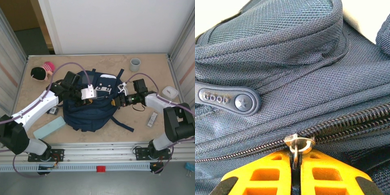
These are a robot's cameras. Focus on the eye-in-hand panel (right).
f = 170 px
### Compute the depth of the backpack @ (288, 45) in camera coordinates.
a: 5.2 cm
b: 7.3 cm
b

### Depth estimate for the zipper slider @ (299, 142), please.
a: 5.1 cm
b: 3.4 cm
c: 7.8 cm
d: 11.9 cm
c

### Estimate how far from the lens the spot at (382, 75) is.
a: 2.1 cm
b: 7.4 cm
c: 4.0 cm
d: 1.1 cm
b

### How far away does the spot at (266, 68) sit from the point where this was shot?
a: 17.4 cm
b: 8.0 cm
b

### Find the depth of the spot at (231, 101).
a: 7.9 cm
b: 3.3 cm
c: 5.2 cm
a

### Where along the depth axis is the spot at (235, 61), counting from the camera?
a: 15.3 cm
b: 7.6 cm
b

